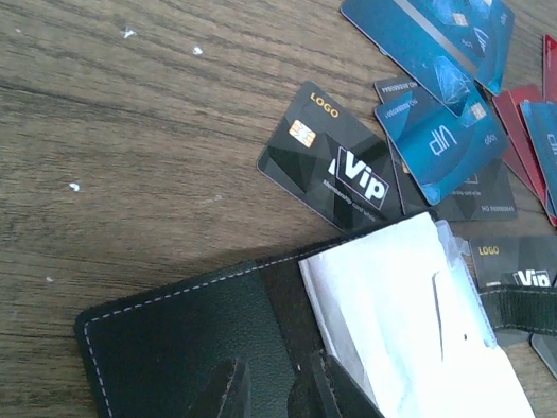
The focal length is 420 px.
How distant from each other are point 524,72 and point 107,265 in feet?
0.93

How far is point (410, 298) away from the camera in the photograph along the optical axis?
0.14m

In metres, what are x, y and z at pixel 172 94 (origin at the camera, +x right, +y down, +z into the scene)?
(-0.039, -0.042, 0.155)

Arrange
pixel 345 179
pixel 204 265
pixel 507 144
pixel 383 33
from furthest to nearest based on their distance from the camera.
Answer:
pixel 507 144 > pixel 383 33 > pixel 345 179 > pixel 204 265

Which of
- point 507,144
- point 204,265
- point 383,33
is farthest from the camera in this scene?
point 507,144

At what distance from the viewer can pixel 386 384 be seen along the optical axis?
13.7cm

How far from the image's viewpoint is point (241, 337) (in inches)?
5.16

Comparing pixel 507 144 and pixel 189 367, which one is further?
pixel 507 144

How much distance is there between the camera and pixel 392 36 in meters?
0.22

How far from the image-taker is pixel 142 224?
136 mm

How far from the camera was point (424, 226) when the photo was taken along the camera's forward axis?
15.4 cm

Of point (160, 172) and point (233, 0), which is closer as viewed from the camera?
point (160, 172)

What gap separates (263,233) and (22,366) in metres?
0.09

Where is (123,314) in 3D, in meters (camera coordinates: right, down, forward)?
(-0.046, 0.031, 0.120)

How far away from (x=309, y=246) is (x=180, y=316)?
5.5cm

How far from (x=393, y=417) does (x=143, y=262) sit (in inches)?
3.81

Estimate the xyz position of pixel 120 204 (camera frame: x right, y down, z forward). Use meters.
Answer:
(-0.051, -0.001, 0.135)

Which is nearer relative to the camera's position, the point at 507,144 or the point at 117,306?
the point at 117,306

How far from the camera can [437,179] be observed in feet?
0.67

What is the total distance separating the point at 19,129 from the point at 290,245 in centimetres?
9.8

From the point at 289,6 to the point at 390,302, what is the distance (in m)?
0.14

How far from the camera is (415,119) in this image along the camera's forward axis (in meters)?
0.21

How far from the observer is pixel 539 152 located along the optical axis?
0.25 m
